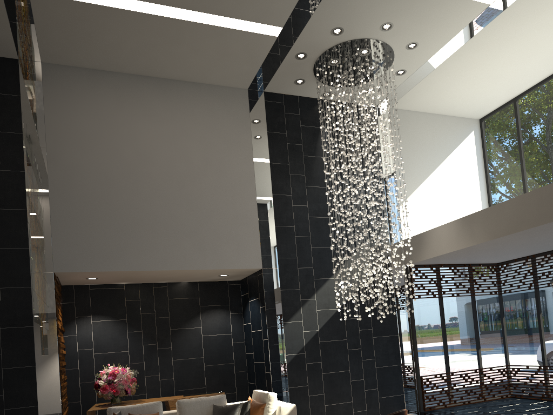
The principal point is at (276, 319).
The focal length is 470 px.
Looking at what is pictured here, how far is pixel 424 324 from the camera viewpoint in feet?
29.7

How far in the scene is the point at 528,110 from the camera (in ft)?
29.3

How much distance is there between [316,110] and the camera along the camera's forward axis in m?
8.54

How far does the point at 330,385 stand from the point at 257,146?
14.3 feet

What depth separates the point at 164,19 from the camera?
621cm

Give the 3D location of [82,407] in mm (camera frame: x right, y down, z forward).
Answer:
(-3294, 1487, 7901)

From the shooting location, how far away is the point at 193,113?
7.67 m

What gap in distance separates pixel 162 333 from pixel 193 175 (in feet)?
9.32

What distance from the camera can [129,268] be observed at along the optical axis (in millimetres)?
7110

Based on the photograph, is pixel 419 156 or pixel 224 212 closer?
pixel 224 212

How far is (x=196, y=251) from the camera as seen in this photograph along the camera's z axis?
7.52m

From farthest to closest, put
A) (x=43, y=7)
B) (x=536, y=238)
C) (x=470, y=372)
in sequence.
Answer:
(x=470, y=372), (x=536, y=238), (x=43, y=7)

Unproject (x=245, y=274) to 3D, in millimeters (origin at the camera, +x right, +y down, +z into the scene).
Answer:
(-559, -813, 8380)

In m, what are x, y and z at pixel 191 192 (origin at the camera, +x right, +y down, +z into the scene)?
(-1.37, -2.06, 7.56)

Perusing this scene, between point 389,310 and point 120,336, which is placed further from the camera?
point 389,310

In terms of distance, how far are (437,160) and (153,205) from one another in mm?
5835

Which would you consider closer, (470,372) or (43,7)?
(43,7)

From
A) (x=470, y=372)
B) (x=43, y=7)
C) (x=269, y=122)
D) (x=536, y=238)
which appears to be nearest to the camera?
(x=43, y=7)

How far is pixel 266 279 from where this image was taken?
26.0 feet

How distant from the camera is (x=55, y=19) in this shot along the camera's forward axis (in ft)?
19.8

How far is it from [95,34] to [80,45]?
36cm

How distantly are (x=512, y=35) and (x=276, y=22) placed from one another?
371cm

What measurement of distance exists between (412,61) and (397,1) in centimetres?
154
